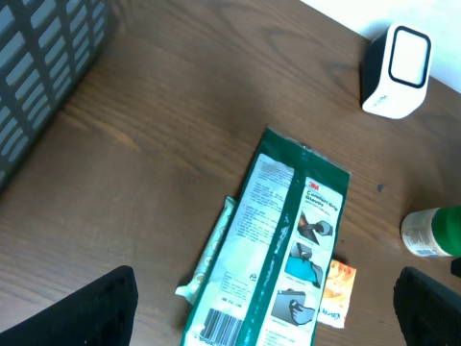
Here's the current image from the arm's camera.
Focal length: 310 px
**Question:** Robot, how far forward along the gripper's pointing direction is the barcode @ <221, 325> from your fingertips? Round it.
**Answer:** Around 5 in to go.

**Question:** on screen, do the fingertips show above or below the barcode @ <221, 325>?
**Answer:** The fingertips appear above the barcode @ <221, 325> in the picture.

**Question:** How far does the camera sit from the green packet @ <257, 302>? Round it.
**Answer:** Looks like 13 in.

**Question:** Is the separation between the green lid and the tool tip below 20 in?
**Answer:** Yes.

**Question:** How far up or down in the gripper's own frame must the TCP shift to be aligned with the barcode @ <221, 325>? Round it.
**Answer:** It's 8 in down in the gripper's frame.

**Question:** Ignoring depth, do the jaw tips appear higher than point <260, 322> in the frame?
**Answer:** Yes.

